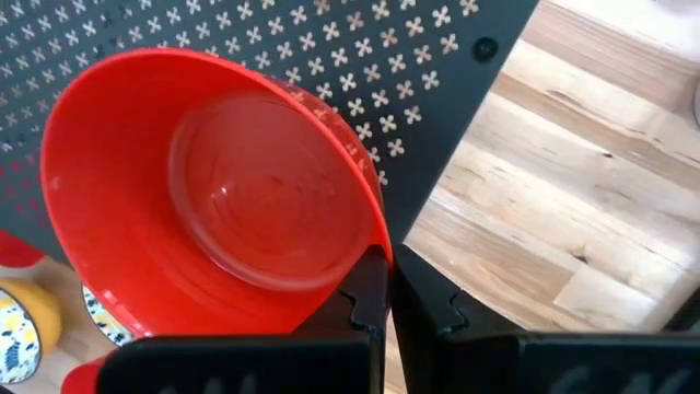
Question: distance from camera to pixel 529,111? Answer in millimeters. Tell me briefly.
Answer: Pixel 529,111 sits 284 millimeters from the camera.

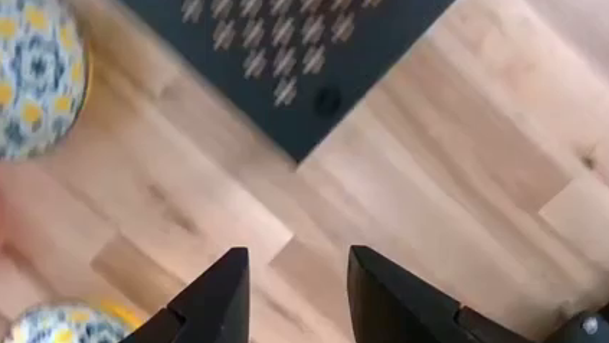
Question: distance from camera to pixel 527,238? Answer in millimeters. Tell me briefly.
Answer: Pixel 527,238 sits 356 millimeters from the camera.

